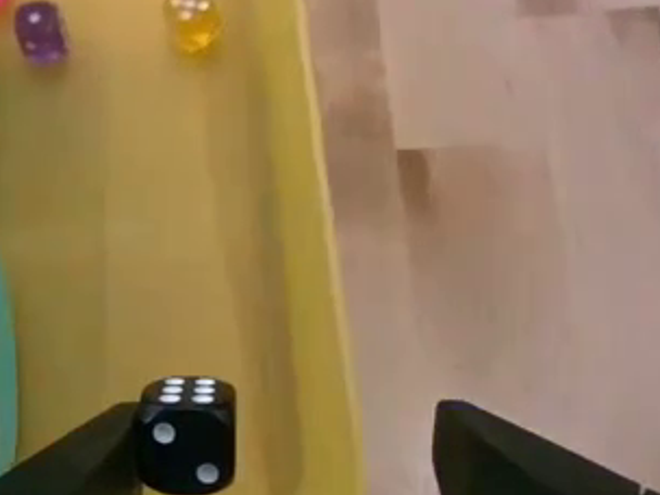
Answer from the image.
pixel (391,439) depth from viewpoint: 0.185 m
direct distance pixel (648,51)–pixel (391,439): 0.145 m
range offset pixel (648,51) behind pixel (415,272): 0.032 m
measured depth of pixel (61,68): 0.219 m
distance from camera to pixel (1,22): 0.223 m
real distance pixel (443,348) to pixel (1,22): 0.174 m
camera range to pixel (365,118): 0.220 m
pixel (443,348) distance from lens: 0.195 m
